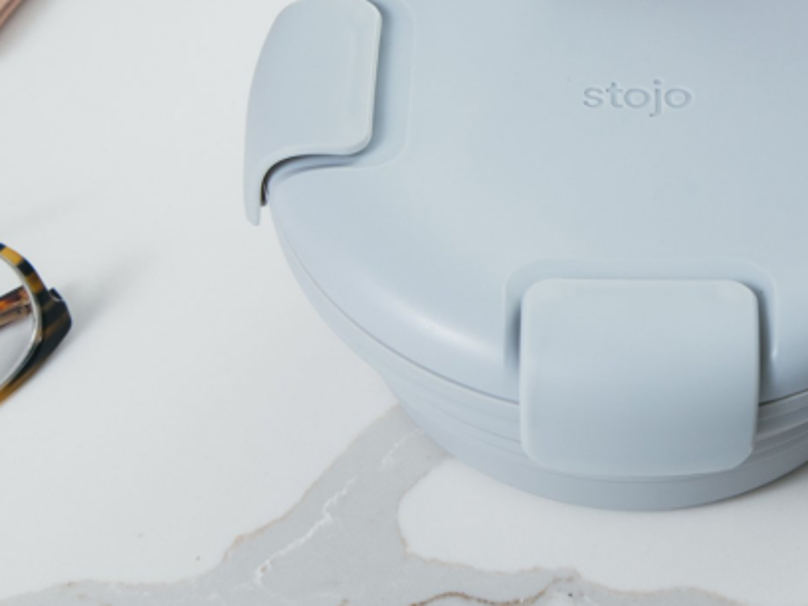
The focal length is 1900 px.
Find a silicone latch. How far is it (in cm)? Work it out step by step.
Pixel: (638, 377)
Edges: (519, 377), (757, 375)
Apparent size = √((757 − 519)² + (377 − 375)²) = 238 px
Physical size ≈ 5.5 cm
Distance = focal length × physical size / apparent size = 1900 × 5.5 / 238 = 43.9 cm
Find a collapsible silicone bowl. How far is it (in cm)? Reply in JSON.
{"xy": [630, 183], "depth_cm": 46.1}
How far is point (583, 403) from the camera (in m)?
0.441
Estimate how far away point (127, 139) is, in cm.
59.8
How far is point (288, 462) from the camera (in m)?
0.529
